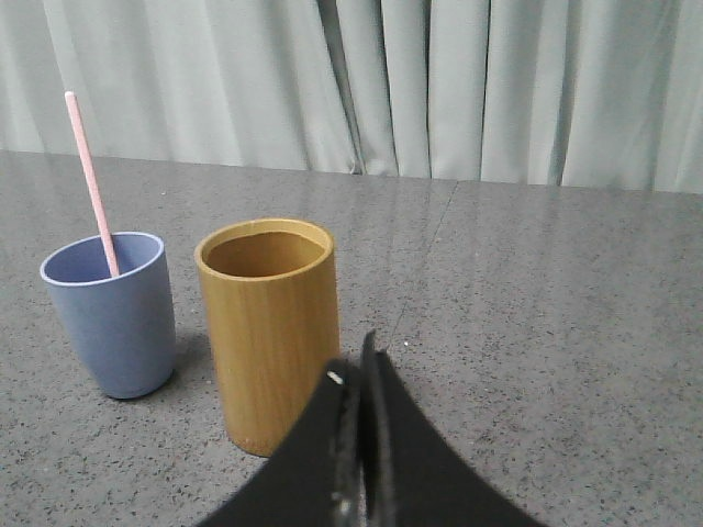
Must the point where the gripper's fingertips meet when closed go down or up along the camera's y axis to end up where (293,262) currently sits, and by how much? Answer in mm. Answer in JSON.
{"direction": "up", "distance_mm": 24}

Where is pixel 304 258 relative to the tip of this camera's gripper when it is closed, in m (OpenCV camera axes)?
(-0.031, -0.027, 0.235)

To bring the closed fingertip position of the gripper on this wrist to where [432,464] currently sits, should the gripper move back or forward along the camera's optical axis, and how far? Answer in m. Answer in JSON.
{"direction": "back", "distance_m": 0.043}

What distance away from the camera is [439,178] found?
0.793m

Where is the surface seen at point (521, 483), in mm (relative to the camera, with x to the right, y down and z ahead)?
(101, 135, 317)

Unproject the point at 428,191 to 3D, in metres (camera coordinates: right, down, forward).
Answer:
(0.112, -0.082, 0.749)

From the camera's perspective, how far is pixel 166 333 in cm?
39.1

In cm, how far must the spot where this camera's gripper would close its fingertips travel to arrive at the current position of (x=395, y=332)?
34.4

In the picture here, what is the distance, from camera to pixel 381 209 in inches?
27.59

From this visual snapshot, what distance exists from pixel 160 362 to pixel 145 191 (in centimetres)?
47.0

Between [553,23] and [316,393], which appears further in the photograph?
[553,23]

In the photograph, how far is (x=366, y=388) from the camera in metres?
0.097

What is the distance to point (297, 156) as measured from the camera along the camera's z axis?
2.800 feet

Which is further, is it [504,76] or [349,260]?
[504,76]

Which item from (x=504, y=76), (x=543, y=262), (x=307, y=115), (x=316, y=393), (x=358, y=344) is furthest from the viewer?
(x=307, y=115)

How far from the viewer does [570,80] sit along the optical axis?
0.697 meters

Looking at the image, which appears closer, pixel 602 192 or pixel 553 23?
pixel 553 23

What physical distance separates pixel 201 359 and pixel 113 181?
515mm

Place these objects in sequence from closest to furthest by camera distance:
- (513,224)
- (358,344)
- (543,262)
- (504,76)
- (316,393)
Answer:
1. (316,393)
2. (358,344)
3. (543,262)
4. (513,224)
5. (504,76)

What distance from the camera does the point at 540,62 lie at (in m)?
0.696

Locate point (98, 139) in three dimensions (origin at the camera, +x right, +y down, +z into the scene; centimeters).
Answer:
(-43.9, -19.5, 95.7)

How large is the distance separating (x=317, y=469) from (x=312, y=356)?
0.805 feet

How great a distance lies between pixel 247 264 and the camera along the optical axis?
356mm

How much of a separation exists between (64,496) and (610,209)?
631 mm

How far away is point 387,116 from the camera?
30.74 inches

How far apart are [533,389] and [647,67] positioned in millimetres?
476

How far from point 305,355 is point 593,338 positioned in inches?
9.98
